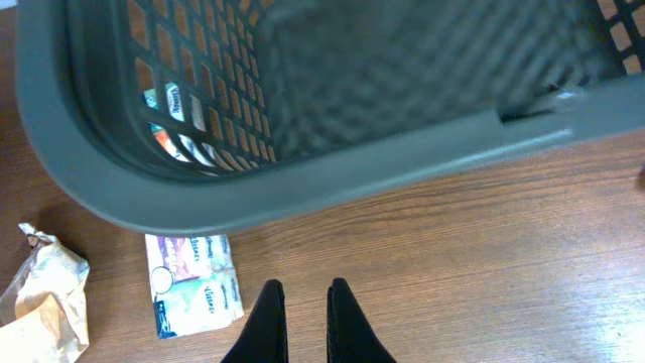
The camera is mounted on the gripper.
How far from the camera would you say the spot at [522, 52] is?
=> Approx. 34.9 cm
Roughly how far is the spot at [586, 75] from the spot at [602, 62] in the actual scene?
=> Approx. 1.8 cm
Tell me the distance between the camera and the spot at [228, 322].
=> Approx. 32.4 cm
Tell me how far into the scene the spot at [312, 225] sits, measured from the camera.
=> Approx. 37.6 cm
